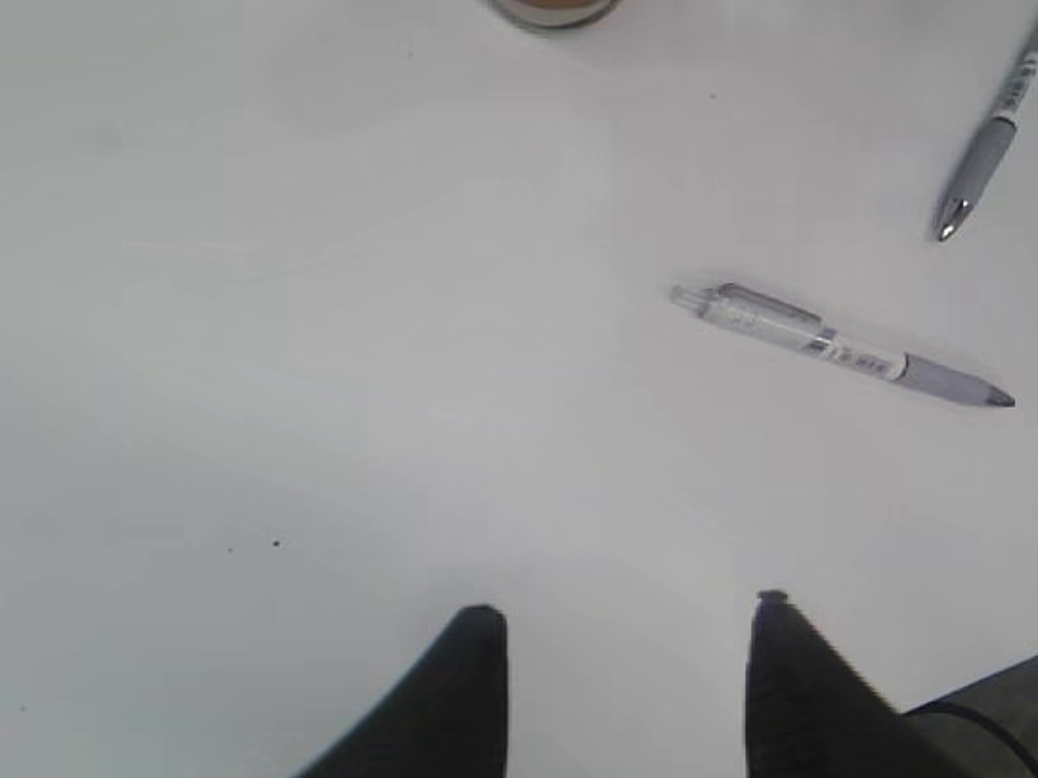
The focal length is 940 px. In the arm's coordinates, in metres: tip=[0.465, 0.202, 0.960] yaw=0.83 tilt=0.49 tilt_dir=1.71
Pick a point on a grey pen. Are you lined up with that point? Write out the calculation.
Grey pen: pixel (843, 350)
Spot straight below the gripper: (426, 526)
Offset right in the image ≈ 0.151 m
Offset up in the image ≈ 0.062 m
Image right, in the arm's axes = (cos(yaw), sin(yaw)) = (cos(0.83), sin(0.83)) = (0.675, 0.738)
Image up, in the arm's axes = (-sin(yaw), cos(yaw)) = (-0.738, 0.675)
Move = offset right · image right + offset up · image up = 0.151 · (0.675, 0.738) + 0.062 · (-0.738, 0.675) = (0.056, 0.153) m
Goal = tip + move = (0.465, 0.202) + (0.056, 0.153) = (0.521, 0.355) m
Distance to move = √(0.056² + 0.153²) = 0.163 m
Lined up (within 0.02 m)? 0.163 ≥ 0.02, so no
